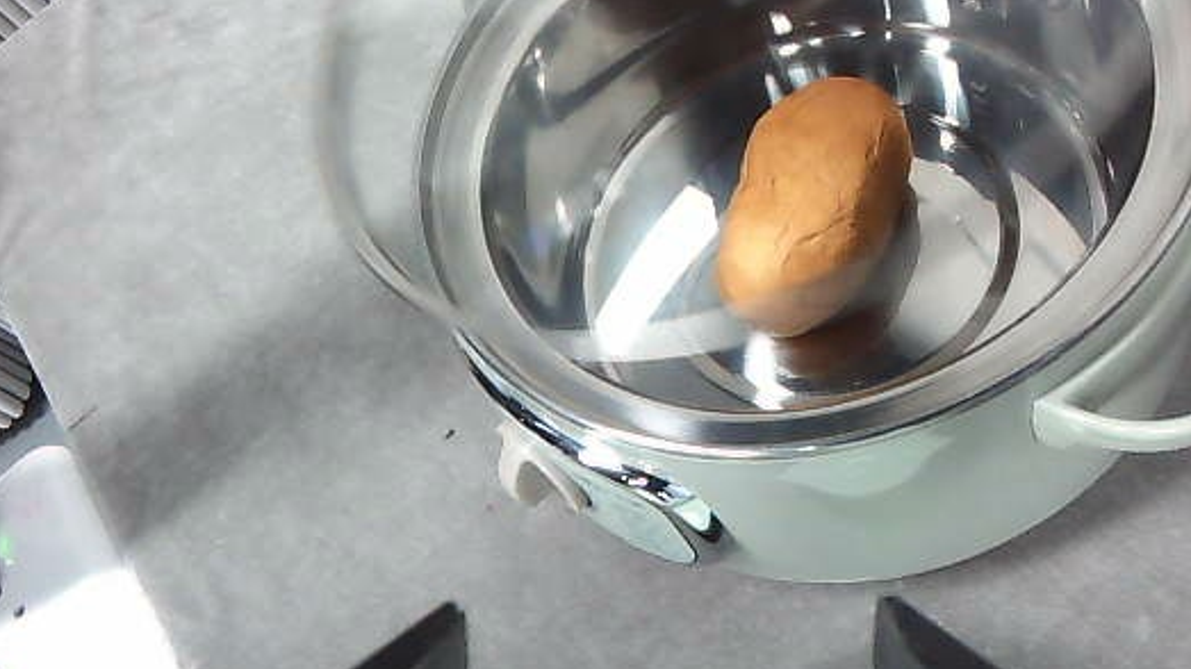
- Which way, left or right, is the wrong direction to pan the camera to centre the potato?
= left
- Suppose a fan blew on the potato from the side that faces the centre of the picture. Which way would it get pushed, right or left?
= right
